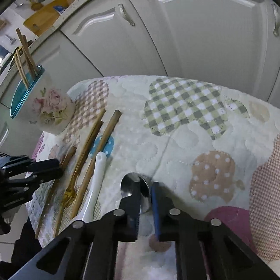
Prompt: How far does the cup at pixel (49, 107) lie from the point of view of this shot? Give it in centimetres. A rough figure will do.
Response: 20 centimetres

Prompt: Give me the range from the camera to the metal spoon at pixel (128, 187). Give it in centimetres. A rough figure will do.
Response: 12 centimetres

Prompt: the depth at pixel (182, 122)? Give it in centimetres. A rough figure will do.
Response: 14 centimetres

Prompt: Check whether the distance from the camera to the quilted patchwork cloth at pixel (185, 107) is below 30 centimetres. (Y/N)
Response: Y

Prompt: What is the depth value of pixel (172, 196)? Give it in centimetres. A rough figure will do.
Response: 11 centimetres

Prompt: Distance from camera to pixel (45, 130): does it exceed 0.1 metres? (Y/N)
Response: Y

